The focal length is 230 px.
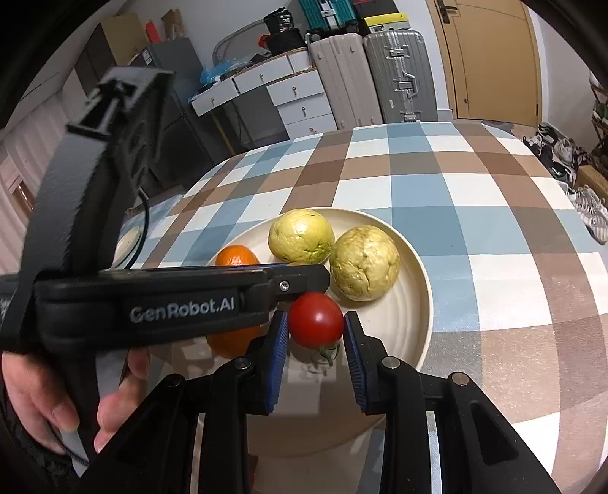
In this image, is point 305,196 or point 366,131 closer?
point 305,196

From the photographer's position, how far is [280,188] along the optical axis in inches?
12.69

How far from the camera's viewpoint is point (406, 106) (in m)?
1.08

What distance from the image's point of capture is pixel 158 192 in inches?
88.06

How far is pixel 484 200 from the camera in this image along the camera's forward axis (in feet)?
0.62

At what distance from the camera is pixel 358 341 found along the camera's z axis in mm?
91

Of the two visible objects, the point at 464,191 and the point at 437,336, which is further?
the point at 464,191

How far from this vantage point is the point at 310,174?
323 millimetres

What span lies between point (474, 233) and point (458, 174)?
0.338 feet

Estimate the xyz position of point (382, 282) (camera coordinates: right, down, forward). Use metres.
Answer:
(0.040, 0.012, 0.135)

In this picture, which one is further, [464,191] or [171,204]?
[171,204]

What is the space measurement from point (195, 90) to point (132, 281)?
84.60 inches

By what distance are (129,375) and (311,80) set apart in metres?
1.55

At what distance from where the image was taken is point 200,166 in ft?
5.82

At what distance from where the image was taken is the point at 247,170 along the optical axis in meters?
0.42

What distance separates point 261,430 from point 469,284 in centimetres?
17.7

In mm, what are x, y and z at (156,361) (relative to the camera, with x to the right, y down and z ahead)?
(-165, 103, 185)
